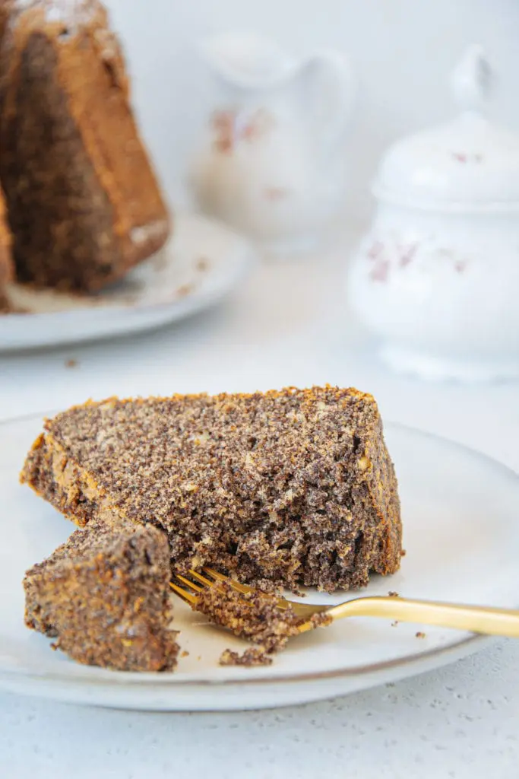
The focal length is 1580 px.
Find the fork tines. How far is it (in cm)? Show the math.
Location: (200, 583)
Edges: (169, 586), (250, 587)
Size in pixels = sqrt((250 - 169)^2 + (587 - 586)^2) = 81 px
Actual size: about 2.3 cm
Distance = focal length * actual size / size in pixels = 1580 * 2.3 / 81 = 44.9 cm
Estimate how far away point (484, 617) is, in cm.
40.9
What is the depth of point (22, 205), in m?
0.74
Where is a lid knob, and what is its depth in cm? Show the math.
Location: (473, 80)
Edges: (471, 110), (475, 43)
Size in pixels = sqrt((475 - 471)^2 + (110 - 43)^2) = 67 px
Actual size: about 2.6 cm
Distance = focal length * actual size / size in pixels = 1580 * 2.6 / 67 = 61.3 cm
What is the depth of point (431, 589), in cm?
44.6
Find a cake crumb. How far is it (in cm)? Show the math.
Location: (253, 621)
Edges: (194, 605), (329, 623)
Size in pixels = sqrt((329 - 194)^2 + (623 - 605)^2) = 136 px
Actual size: about 3.7 cm
Distance = focal length * actual size / size in pixels = 1580 * 3.7 / 136 = 43.0 cm
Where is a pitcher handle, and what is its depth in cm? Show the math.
Location: (331, 93)
Edges: (330, 51), (333, 146)
Size in pixels = sqrt((333 - 330)^2 + (146 - 51)^2) = 95 px
Actual size: about 5.0 cm
Distance = focal length * actual size / size in pixels = 1580 * 5.0 / 95 = 83.2 cm
